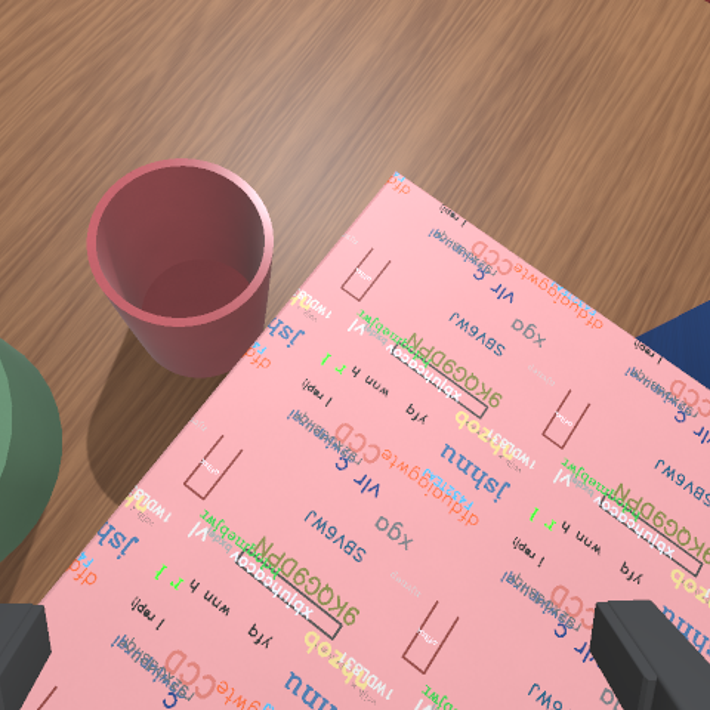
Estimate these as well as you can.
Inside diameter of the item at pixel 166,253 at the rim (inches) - 1.9 in
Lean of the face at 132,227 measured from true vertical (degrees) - 1 deg
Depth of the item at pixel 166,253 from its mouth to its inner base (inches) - 2.5 in
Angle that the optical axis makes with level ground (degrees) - 72 deg
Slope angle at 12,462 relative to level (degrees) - 89 deg
